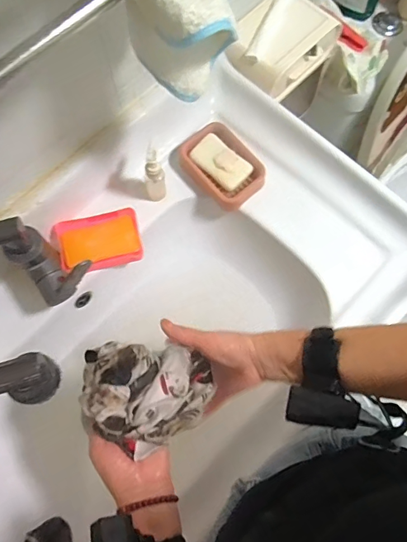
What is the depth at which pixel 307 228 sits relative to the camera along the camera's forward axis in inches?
25.46

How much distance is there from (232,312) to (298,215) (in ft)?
0.650

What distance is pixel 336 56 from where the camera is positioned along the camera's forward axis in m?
0.756

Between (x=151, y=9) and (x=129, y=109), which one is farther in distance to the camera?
(x=129, y=109)

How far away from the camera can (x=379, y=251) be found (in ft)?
2.060

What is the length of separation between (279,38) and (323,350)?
0.493m

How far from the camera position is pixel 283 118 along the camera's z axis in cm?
64.6

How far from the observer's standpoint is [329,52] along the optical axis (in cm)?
72.1

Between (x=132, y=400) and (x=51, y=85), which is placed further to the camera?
(x=51, y=85)

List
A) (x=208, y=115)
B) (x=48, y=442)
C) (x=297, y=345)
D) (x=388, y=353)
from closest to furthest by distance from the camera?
(x=388, y=353)
(x=297, y=345)
(x=48, y=442)
(x=208, y=115)

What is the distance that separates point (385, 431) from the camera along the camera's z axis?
45.8cm

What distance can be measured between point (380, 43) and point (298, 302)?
1.613 feet

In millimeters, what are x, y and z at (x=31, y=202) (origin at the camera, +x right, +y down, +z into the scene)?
(-233, -93, 583)

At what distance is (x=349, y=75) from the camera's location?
756mm

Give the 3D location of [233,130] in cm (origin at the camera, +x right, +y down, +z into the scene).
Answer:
(4.8, -22.3, 68.3)

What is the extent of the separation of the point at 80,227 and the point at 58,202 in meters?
0.045

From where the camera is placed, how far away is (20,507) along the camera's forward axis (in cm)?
57.9

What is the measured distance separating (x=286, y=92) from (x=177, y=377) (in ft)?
1.595

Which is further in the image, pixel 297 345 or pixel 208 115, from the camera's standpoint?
pixel 208 115

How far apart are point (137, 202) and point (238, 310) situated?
0.247 metres

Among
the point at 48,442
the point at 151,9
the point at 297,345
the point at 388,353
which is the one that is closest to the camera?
the point at 151,9

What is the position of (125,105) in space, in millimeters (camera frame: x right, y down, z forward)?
(-114, -243, 633)

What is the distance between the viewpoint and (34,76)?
0.475 metres
